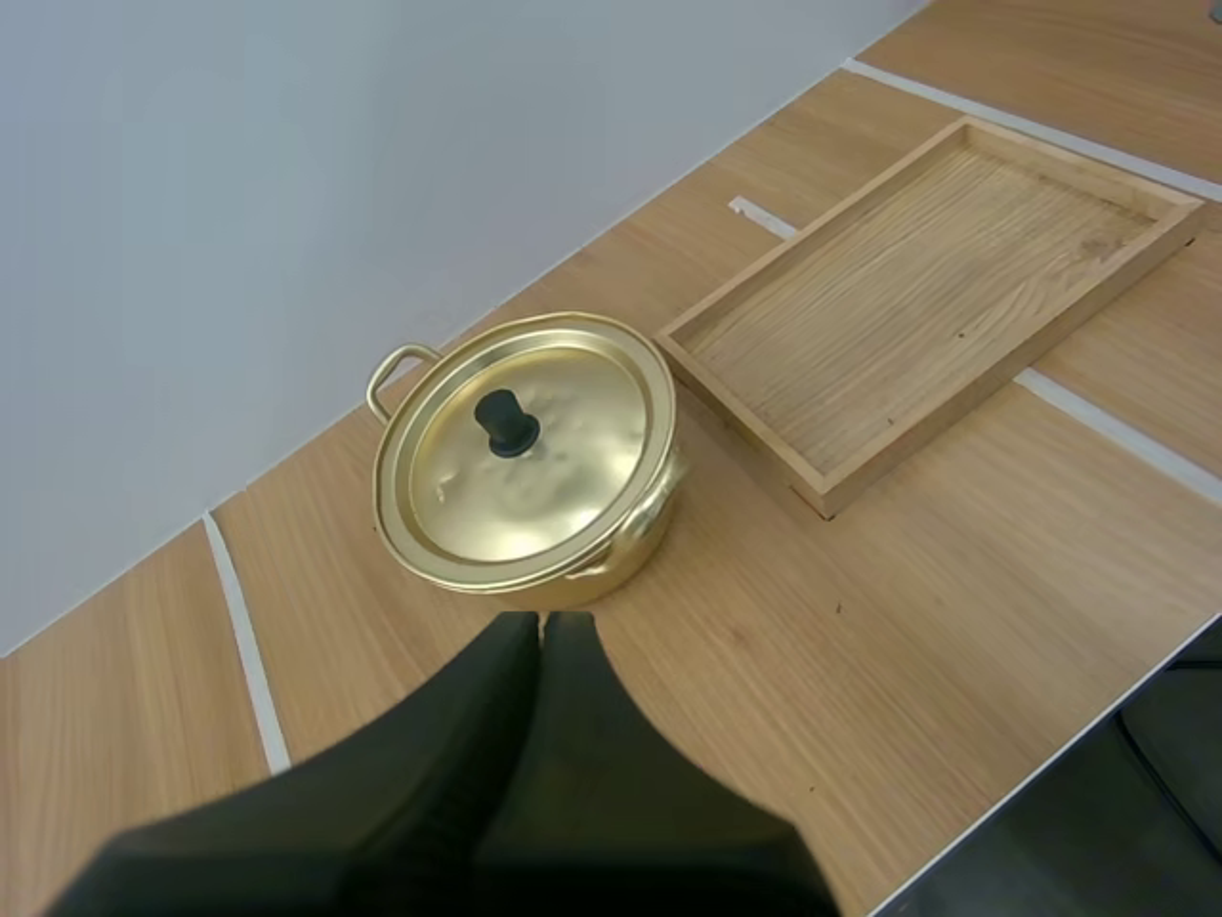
how wide the black knob is?
3.3 cm.
In the actual world, the golden pot at (526, 459) is how far from the wooden tray at (835, 467)?
16.0 cm.
I want to know how far the wooden tray is from the camera.
38.8 cm.
